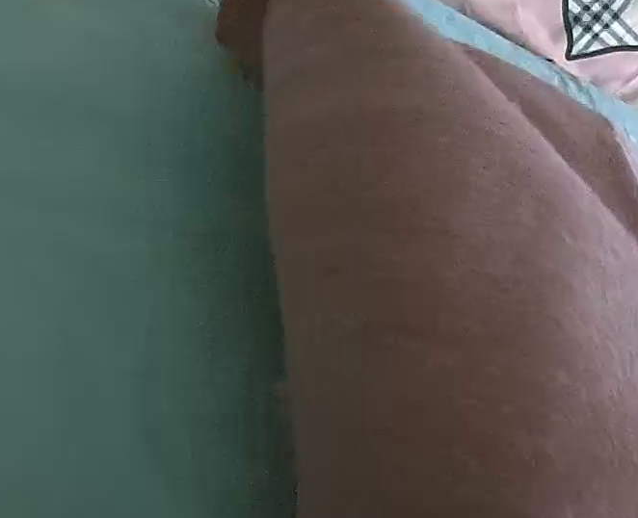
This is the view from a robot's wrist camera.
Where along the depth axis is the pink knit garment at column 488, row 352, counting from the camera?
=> The pink knit garment at column 488, row 352 sits about 124mm away.
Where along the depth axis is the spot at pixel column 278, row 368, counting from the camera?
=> The spot at pixel column 278, row 368 sits about 173mm away.
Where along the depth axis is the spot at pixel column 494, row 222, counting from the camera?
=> The spot at pixel column 494, row 222 sits about 143mm away.
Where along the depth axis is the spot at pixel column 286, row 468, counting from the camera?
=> The spot at pixel column 286, row 468 sits about 153mm away.
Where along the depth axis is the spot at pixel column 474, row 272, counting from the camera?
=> The spot at pixel column 474, row 272 sits about 133mm away.
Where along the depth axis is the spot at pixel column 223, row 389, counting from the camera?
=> The spot at pixel column 223, row 389 sits about 160mm away.
